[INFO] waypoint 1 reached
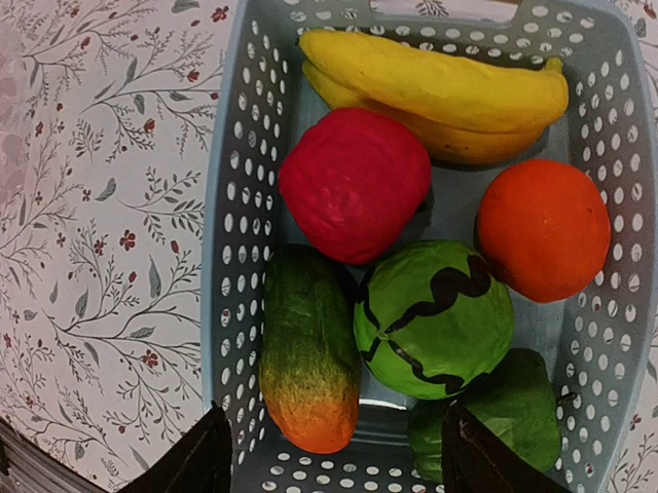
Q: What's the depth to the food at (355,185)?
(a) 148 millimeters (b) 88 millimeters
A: a
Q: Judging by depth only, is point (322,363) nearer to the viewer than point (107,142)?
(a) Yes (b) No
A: a
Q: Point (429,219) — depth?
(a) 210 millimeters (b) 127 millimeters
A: a
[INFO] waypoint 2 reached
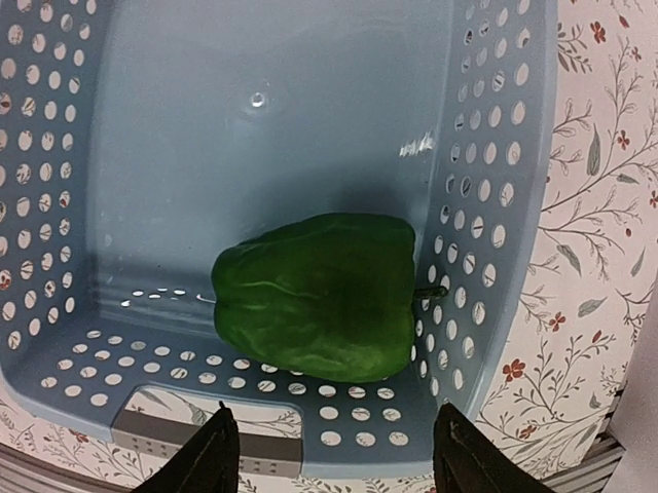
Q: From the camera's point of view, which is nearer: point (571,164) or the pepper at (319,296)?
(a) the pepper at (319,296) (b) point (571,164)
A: a
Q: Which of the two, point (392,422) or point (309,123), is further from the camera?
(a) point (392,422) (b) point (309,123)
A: b
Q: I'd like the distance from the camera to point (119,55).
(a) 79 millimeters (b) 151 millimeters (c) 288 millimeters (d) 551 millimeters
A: b
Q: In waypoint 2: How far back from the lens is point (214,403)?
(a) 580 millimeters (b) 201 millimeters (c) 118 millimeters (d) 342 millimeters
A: b
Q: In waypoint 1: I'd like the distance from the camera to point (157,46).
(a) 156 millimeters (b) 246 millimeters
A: b
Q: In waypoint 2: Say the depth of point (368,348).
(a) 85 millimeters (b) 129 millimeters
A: b
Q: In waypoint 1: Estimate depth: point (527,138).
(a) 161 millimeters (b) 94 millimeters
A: a
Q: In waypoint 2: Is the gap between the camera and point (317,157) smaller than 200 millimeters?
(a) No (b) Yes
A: b
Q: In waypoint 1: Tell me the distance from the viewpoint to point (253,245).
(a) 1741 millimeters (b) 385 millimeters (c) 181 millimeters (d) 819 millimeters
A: c
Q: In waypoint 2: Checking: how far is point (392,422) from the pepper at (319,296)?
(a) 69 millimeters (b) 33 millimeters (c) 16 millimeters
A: a
